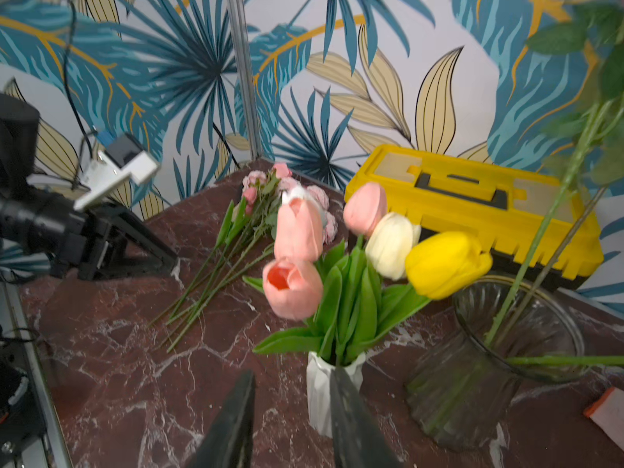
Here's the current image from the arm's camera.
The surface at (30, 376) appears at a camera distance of 39.1 cm.
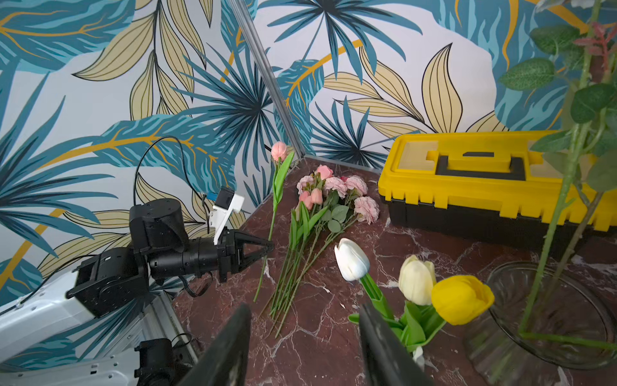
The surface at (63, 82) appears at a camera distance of 47.1 cm.
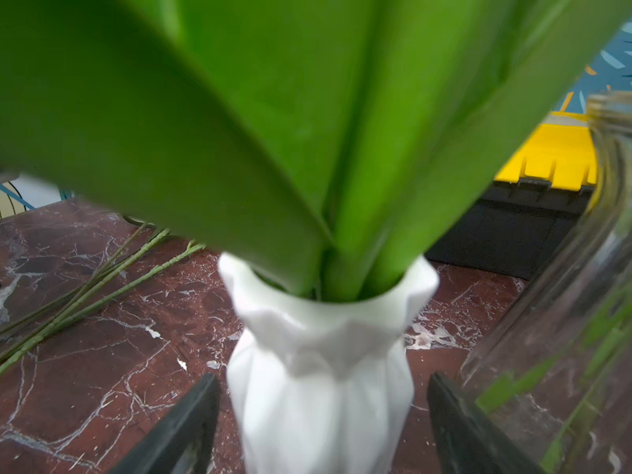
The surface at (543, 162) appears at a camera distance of 26.7 cm.
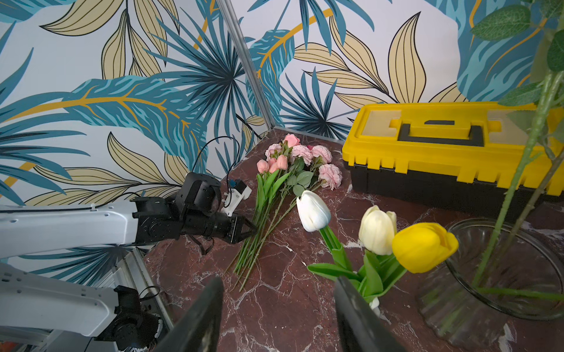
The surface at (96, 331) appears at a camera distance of 37.2 cm.
